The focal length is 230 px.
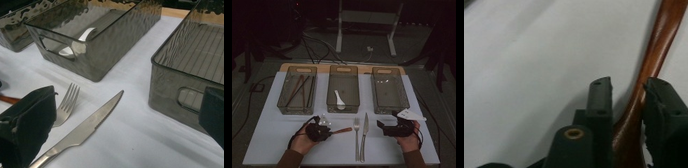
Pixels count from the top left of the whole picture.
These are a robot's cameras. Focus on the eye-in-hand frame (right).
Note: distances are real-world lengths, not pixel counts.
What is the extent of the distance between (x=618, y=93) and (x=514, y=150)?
56 millimetres

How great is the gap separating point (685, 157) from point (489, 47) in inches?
4.28

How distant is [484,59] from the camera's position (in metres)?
0.128

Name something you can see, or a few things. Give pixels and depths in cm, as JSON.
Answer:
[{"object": "wooden spoon", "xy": [657, 46], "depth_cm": 12.0}]

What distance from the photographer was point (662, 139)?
7.0 centimetres

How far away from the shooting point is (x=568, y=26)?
13.1cm

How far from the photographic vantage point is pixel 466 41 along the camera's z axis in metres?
0.132

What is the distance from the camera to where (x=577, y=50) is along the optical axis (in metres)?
0.126

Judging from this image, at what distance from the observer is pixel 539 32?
13.1 cm

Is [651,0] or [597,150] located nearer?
[597,150]

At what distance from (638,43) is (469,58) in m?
0.089

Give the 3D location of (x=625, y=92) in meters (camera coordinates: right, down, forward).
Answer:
(0.025, 0.004, 0.113)

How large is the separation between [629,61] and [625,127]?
0.137 ft

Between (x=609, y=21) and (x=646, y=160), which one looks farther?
(x=609, y=21)

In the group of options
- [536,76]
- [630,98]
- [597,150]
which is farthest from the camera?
[536,76]

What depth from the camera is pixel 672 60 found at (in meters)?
0.120

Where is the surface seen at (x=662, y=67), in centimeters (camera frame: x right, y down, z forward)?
(4.6, -0.9, 11.9)

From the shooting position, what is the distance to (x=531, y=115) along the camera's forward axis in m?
0.116
